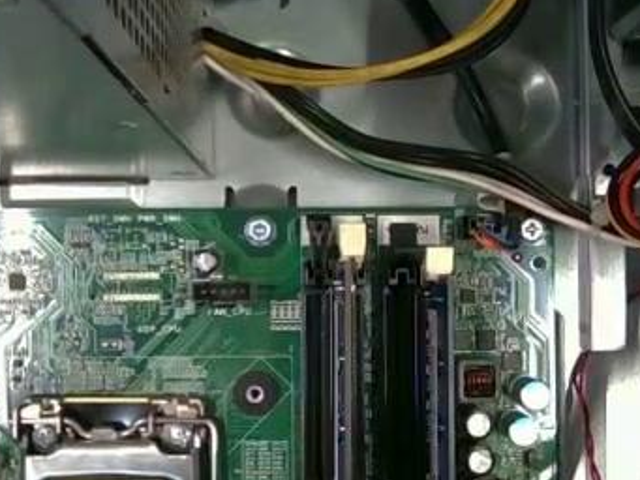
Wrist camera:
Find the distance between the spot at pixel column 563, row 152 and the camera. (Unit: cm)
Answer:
~21.3cm
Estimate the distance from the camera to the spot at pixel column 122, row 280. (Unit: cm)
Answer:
~19.8cm
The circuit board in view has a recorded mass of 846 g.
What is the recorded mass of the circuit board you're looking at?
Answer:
846 g
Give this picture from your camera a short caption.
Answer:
Inside an open desktop computer
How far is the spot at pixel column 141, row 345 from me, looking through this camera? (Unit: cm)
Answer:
~19.7cm
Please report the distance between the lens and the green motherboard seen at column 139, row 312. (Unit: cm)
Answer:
~19.8cm
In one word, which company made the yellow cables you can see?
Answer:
Unknown
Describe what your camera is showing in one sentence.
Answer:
The inside of a metal computer case, with a green circuit board holding memory slots and a CPU socket, and bundles of yellow, black and white cables running above it.
